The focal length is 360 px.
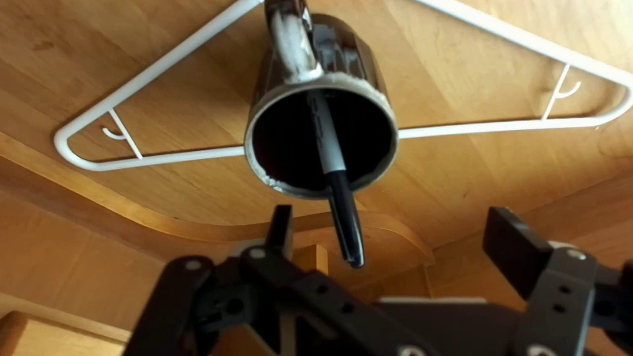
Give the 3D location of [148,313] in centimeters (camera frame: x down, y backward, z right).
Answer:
(3.3, -8.8, -4.2)

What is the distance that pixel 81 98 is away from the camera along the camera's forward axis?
24.7cm

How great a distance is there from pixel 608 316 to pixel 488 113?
0.595 feet

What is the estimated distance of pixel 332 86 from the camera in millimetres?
151

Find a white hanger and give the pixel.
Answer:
(474, 129)

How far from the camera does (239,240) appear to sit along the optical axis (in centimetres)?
34.6

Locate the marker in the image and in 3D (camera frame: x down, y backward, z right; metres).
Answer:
(331, 153), at (-0.013, -0.177, 0.006)

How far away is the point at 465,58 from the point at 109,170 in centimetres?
28.1

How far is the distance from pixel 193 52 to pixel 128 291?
23.0cm

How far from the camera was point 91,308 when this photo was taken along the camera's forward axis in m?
0.303

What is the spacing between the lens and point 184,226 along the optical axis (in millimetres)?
343

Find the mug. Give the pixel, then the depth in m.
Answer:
[358,58], 0.171 m

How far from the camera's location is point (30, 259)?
0.926ft

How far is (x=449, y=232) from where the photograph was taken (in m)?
0.372

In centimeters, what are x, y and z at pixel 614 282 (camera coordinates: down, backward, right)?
(3.1, -11.1, 9.0)

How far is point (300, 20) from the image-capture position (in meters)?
0.137

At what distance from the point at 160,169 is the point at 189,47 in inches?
4.66

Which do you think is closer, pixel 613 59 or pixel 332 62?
pixel 332 62

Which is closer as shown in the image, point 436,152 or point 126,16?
point 126,16

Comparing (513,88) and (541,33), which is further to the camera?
(513,88)
